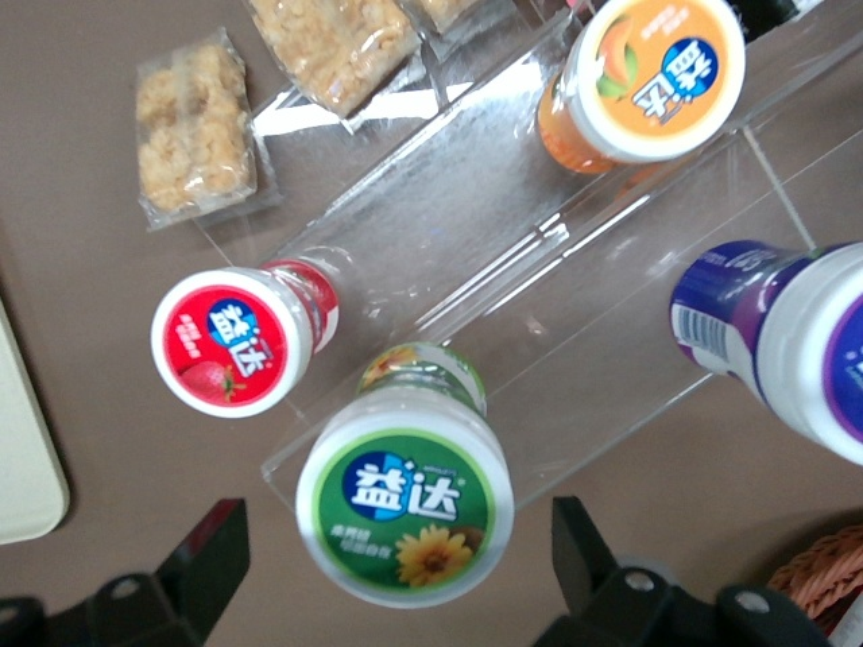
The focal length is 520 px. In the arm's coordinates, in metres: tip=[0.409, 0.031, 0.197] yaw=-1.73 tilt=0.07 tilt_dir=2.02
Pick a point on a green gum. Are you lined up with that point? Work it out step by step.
Green gum: at (406, 495)
Going straight down, the gripper lands at: (404, 502)
Gap right in the image ≈ 0.004 m
Gap up in the image ≈ 0.017 m
Image right, in the arm's axes = (cos(yaw), sin(yaw)) = (cos(-1.73), sin(-1.73)) = (-0.159, -0.987)
Image up, in the arm's axes = (-sin(yaw), cos(yaw)) = (0.987, -0.159)
Move = gap right * image right + gap up * image up = 0.004 * (-0.159, -0.987) + 0.017 * (0.987, -0.159) = (0.016, -0.007) m
Target = tip + move = (0.409, 0.031) + (0.016, -0.007) = (0.425, 0.024) m
Length of the move = sqrt(0.016^2 + (-0.007)^2) = 0.017 m
Lined up (within 0.02 m)? 0.017 < 0.02, so yes
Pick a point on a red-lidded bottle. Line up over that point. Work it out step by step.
Red-lidded bottle: at (232, 339)
Going straight down, the gripper lands at: (404, 502)
Gap right in the image ≈ -0.064 m
Gap up in the image ≈ 0.044 m
Image right, in the arm's axes = (cos(yaw), sin(yaw)) = (cos(-1.73), sin(-1.73)) = (-0.159, -0.987)
Image up, in the arm's axes = (-sin(yaw), cos(yaw)) = (0.987, -0.159)
Move = gap right * image right + gap up * image up = -0.064 * (-0.159, -0.987) + 0.044 * (0.987, -0.159) = (0.054, 0.056) m
Target = tip + move = (0.409, 0.031) + (0.054, 0.056) = (0.463, 0.087) m
Length of the move = sqrt(0.054^2 + 0.056^2) = 0.078 m
Lined up before moving (within 0.02 m)? 0.078 >= 0.02, so no
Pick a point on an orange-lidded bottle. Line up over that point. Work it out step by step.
Orange-lidded bottle: at (649, 82)
Going straight down, the gripper lands at: (404, 502)
Gap right in the image ≈ 0.079 m
Gap up in the image ≈ 0.126 m
Image right, in the arm's axes = (cos(yaw), sin(yaw)) = (cos(-1.73), sin(-1.73)) = (-0.159, -0.987)
Image up, in the arm's axes = (-sin(yaw), cos(yaw)) = (0.987, -0.159)
Move = gap right * image right + gap up * image up = 0.079 * (-0.159, -0.987) + 0.126 * (0.987, -0.159) = (0.112, -0.098) m
Target = tip + move = (0.409, 0.031) + (0.112, -0.098) = (0.521, -0.067) m
Length of the move = sqrt(0.112^2 + (-0.098)^2) = 0.149 m
Lined up before moving (within 0.02 m)? 0.149 >= 0.02, so no
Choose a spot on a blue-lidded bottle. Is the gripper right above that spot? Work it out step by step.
Blue-lidded bottle: at (796, 336)
Going straight down, the gripper lands at: (404, 502)
Gap right in the image ≈ 0.099 m
Gap up in the image ≈ 0.053 m
Image right, in the arm's axes = (cos(yaw), sin(yaw)) = (cos(-1.73), sin(-1.73)) = (-0.159, -0.987)
Image up, in the arm's axes = (-sin(yaw), cos(yaw)) = (0.987, -0.159)
Move = gap right * image right + gap up * image up = 0.099 * (-0.159, -0.987) + 0.053 * (0.987, -0.159) = (0.037, -0.106) m
Target = tip + move = (0.409, 0.031) + (0.037, -0.106) = (0.446, -0.075) m
Length of the move = sqrt(0.037^2 + (-0.106)^2) = 0.112 m
Lined up (within 0.02 m)? 0.112 >= 0.02, so no
